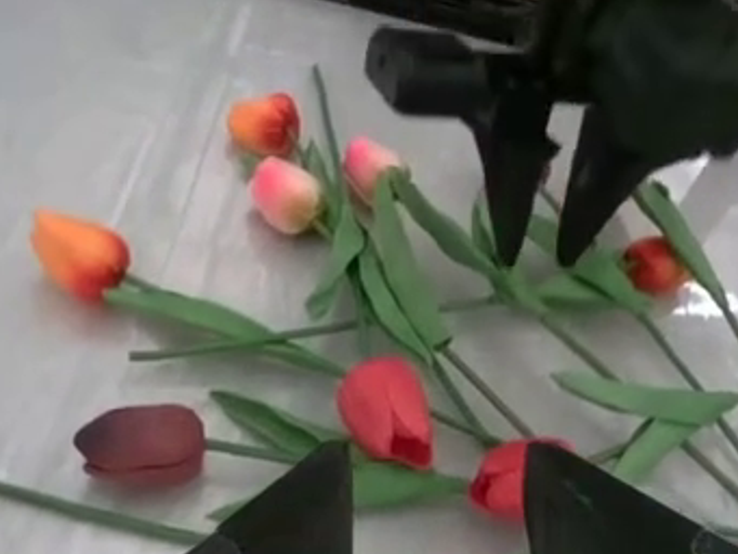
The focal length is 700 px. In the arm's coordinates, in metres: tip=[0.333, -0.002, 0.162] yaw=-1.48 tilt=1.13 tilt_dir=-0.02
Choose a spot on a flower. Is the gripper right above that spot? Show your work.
Flower: pixel (384, 412)
Where the gripper would land: below the picture
Gap right in the picture: about 0.021 m
Gap up in the picture: about 0.114 m
Picture right, in the arm's axes = (cos(yaw), sin(yaw)) = (cos(-1.48), sin(-1.48)) = (0.091, -0.996)
Picture up, in the arm's axes = (-sin(yaw), cos(yaw)) = (0.996, 0.091)
Move = gap right * picture right + gap up * picture up = 0.021 * (0.091, -0.996) + 0.114 * (0.996, 0.091) = (0.115, -0.011) m
Target = tip + move = (0.333, -0.002) + (0.115, -0.011) = (0.448, -0.013) m
Distance to move = sqrt(0.115^2 + (-0.011)^2) = 0.116 m
Lined up (within 0.02 m)? 0.116 >= 0.02, so no
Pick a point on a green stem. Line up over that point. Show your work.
Green stem: pixel (254, 453)
Where the gripper would land: below the picture
Gap right in the picture: about -0.026 m
Gap up in the picture: about 0.108 m
Picture right, in the arm's axes = (cos(yaw), sin(yaw)) = (cos(-1.48), sin(-1.48)) = (0.091, -0.996)
Picture up, in the arm's axes = (-sin(yaw), cos(yaw)) = (0.996, 0.091)
Move = gap right * picture right + gap up * picture up = -0.026 * (0.091, -0.996) + 0.108 * (0.996, 0.091) = (0.105, 0.036) m
Target = tip + move = (0.333, -0.002) + (0.105, 0.036) = (0.438, 0.034) m
Distance to move = sqrt(0.105^2 + 0.036^2) = 0.111 m
Lined up already (within 0.02 m)? 0.111 >= 0.02, so no
